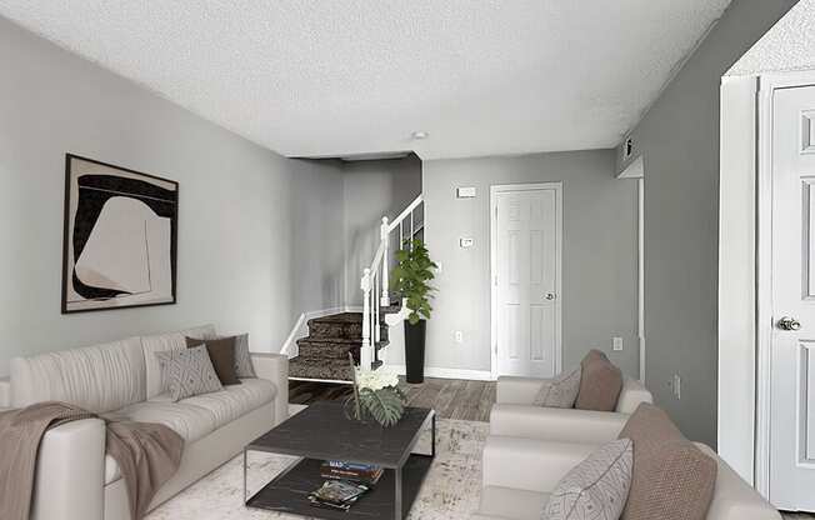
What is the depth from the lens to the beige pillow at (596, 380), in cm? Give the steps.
Opposite edges: (597, 349), (597, 411)
Physical size parallel to the image plane ≈ 29.7 cm
Size in the image = 411 − 349 = 62 px
Focal length ≈ 460 px
Distance = focal length × physical size ÷ size in the image = 460 × 29.7 ÷ 62 = 220.4 cm
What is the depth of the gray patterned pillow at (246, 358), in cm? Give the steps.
Opposite edges: (239, 334), (247, 378)
Physical size parallel to the image plane ≈ 33.5 cm
Size in the image = √((247 − 239)² + (378 − 334)²) = 45 px
Distance = focal length × physical size ÷ size in the image = 460 × 33.5 ÷ 45 = 342.4 cm
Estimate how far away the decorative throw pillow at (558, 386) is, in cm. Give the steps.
Opposite edges: (535, 404), (580, 366)
Physical size parallel to the image plane ≈ 29.4 cm
Size in the image = √((580 − 535)² + (404 − 366)²) = 59 px
Distance = focal length × physical size ÷ size in the image = 460 × 29.4 ÷ 59 = 229.2 cm
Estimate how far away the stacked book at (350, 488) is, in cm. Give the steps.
Opposite edges: (308, 498), (383, 470)
Physical size parallel to the image plane ≈ 41.3 cm
Size in the image = √((383 − 308)² + (498 − 470)²) = 80 px
Distance = focal length × physical size ÷ size in the image = 460 × 41.3 ÷ 80 = 237.5 cm
